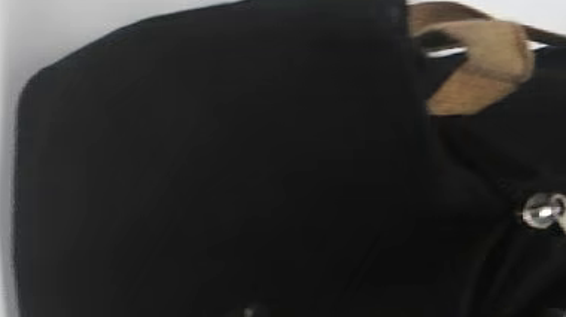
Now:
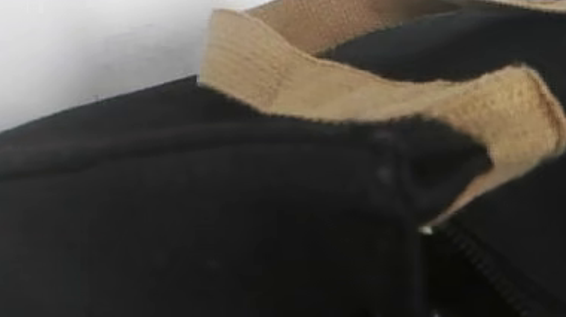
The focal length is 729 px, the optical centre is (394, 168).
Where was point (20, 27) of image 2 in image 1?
out of view
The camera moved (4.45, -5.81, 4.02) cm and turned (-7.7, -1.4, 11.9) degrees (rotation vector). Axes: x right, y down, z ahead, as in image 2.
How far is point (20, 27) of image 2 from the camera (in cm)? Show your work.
In image 1: out of view, so can't triangulate
Depth by eye: about 29.2 cm
